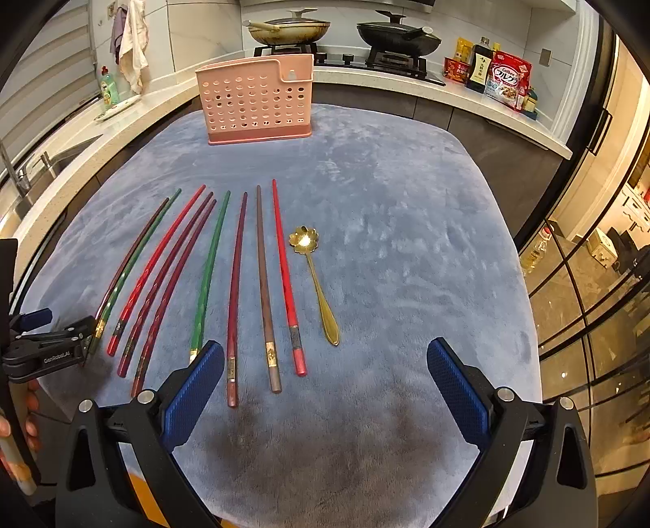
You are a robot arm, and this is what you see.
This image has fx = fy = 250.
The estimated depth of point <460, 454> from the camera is 14.2 cm.
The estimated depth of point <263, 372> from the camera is 18.0 cm.
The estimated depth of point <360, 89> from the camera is 60.5 cm.
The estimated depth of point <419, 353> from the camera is 19.3 cm.
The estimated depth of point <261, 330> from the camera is 20.0 cm.
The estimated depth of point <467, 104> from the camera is 54.9 cm.
